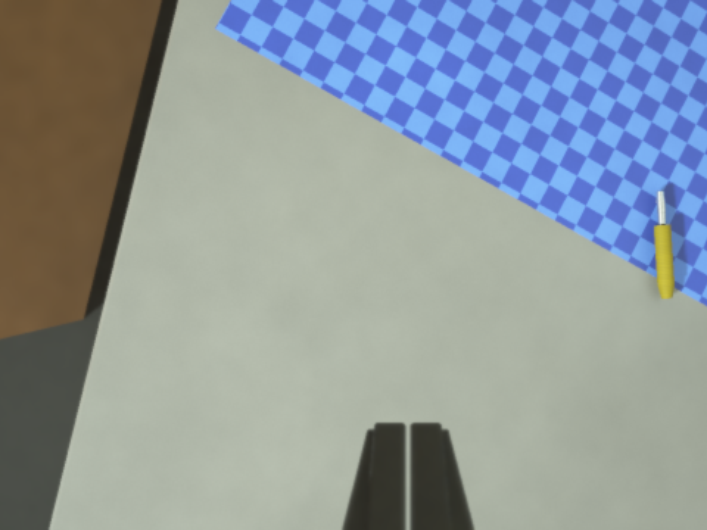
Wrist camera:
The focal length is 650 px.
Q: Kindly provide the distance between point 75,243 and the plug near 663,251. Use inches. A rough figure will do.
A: 34 inches
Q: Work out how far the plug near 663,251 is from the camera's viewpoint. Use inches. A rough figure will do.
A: 13 inches
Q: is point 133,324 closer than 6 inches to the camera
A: no
